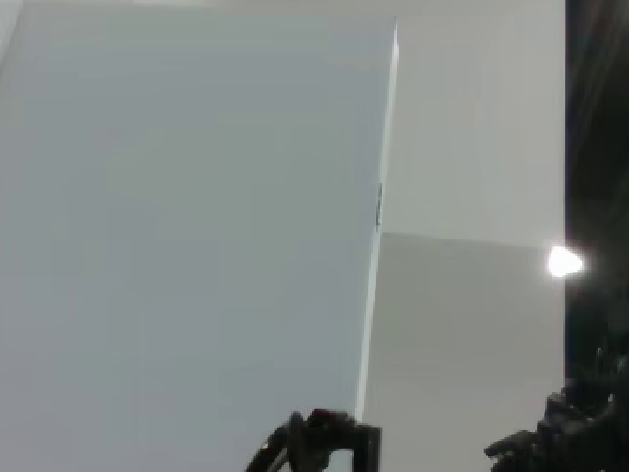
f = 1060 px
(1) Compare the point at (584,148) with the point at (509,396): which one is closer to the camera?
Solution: the point at (509,396)
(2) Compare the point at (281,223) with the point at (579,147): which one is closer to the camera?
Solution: the point at (281,223)
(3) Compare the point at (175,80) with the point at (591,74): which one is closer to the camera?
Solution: the point at (175,80)
